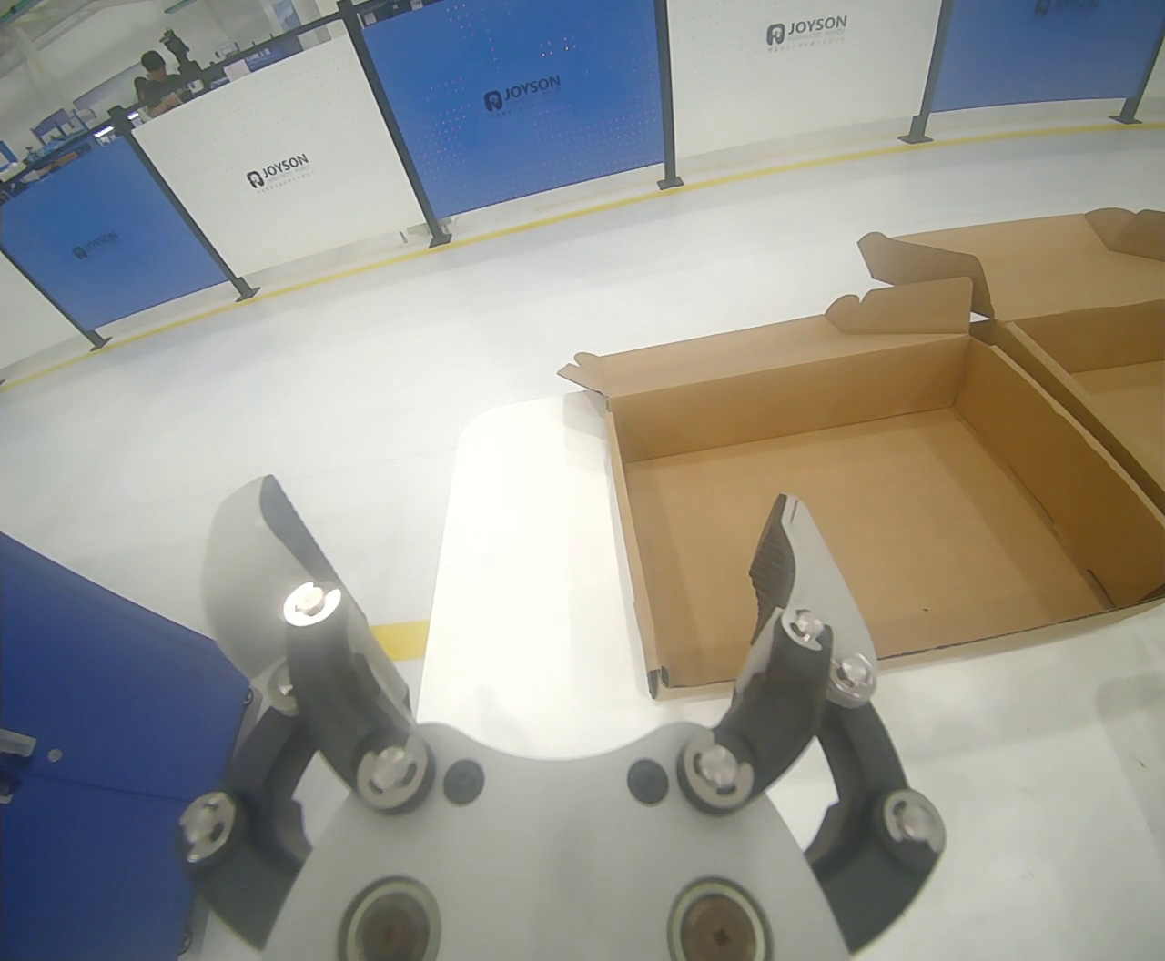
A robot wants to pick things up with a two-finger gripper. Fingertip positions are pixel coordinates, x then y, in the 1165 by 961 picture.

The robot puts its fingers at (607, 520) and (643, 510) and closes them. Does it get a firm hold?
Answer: Yes

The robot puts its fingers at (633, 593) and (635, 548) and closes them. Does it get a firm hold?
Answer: No

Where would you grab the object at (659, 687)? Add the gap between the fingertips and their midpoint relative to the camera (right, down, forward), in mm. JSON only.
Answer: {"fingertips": [[608, 549], [650, 533]], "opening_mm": 32, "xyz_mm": [47, 45, 316]}

